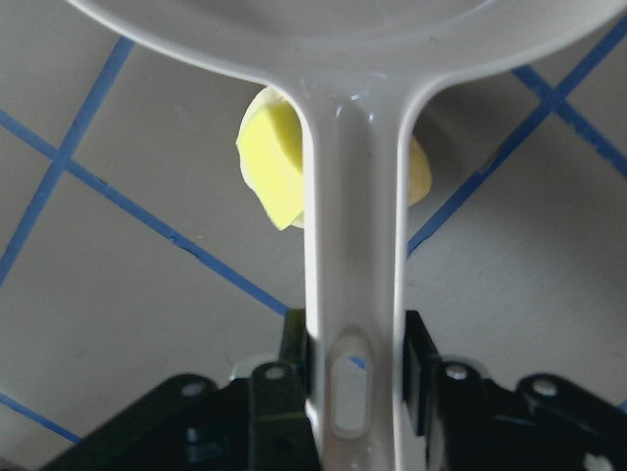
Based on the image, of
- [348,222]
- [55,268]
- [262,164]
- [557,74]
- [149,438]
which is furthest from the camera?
[55,268]

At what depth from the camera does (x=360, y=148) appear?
0.135 m

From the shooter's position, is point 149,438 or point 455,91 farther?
point 455,91

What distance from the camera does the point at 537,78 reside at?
0.276 meters

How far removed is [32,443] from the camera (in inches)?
15.75

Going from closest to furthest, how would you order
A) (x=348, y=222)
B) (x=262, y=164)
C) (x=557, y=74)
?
(x=348, y=222) → (x=262, y=164) → (x=557, y=74)

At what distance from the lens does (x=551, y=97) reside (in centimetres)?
27.9

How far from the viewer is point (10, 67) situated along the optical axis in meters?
0.278

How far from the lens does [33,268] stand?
0.319 meters

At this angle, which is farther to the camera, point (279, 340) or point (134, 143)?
point (279, 340)

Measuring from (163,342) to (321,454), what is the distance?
225 mm

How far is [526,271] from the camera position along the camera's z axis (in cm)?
32.4

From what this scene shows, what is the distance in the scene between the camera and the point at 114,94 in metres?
0.278

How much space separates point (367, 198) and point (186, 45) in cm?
7.0

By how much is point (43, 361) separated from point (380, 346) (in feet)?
1.029

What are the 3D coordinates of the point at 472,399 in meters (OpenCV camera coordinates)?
(0.033, 0.036, 0.098)

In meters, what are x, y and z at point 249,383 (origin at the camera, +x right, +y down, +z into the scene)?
(-0.016, 0.035, 0.107)

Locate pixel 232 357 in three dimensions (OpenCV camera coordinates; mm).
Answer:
(-64, 93, 342)

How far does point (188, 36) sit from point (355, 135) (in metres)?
0.060

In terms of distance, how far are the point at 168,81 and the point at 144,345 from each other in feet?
0.629

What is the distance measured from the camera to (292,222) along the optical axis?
23.4 cm

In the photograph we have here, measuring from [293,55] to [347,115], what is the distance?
3.0 cm
